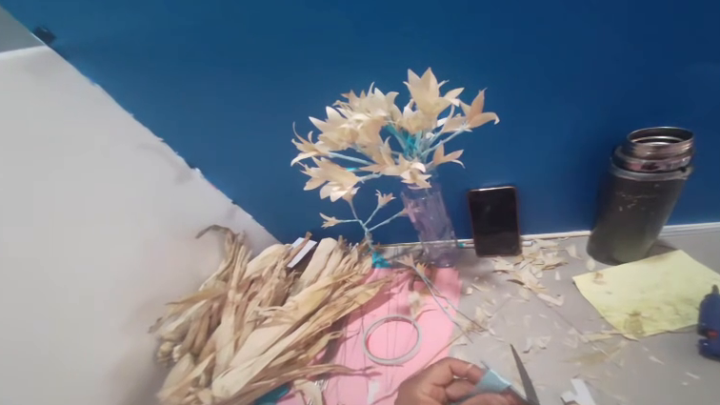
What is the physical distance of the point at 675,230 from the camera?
0.402 m

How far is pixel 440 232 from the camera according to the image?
452mm

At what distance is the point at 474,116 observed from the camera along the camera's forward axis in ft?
1.059

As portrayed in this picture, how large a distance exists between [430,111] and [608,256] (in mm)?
397

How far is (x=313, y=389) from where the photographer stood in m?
0.364

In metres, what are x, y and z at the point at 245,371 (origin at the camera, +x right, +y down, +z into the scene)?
(-0.132, 0.264, 0.351)

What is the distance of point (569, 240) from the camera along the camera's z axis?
1.511ft

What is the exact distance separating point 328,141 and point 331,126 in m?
0.068

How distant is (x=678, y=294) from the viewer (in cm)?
30.9

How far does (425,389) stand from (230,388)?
238 mm

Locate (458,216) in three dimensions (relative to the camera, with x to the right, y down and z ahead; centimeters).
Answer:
(16.4, 3.0, 47.6)

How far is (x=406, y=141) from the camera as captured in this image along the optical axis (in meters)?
0.342

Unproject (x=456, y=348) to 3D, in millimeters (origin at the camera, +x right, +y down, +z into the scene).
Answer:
(128, 260, 359)

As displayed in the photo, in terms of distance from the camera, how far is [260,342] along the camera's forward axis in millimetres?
400

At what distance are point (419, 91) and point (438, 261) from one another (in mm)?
369

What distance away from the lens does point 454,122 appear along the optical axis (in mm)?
358

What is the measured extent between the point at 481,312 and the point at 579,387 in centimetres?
15.6
